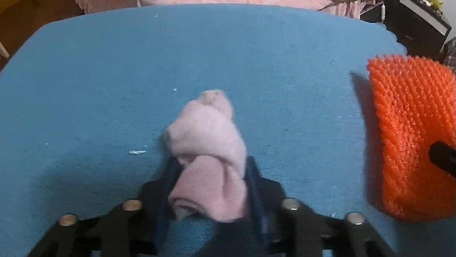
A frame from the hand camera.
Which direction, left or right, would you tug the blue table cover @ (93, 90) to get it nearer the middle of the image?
right
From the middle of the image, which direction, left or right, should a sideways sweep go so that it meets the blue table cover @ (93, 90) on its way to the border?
left
